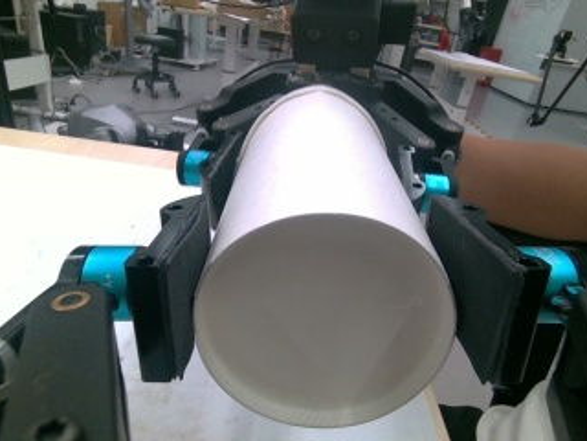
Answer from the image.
Comparing how far the spot at pixel x=343, y=146 and the spot at pixel x=521, y=54 are from the camera, the farther is the spot at pixel x=521, y=54.
From the viewpoint of this photo, the spot at pixel x=237, y=383 is 8.5 centimetres away.
Looking at the spot at pixel x=342, y=155 and the spot at pixel x=65, y=45, the camera sits closer to the spot at pixel x=342, y=155.
Of the spot at pixel x=215, y=407 and the spot at pixel x=254, y=350, the one nearer the lens is the spot at pixel x=254, y=350.
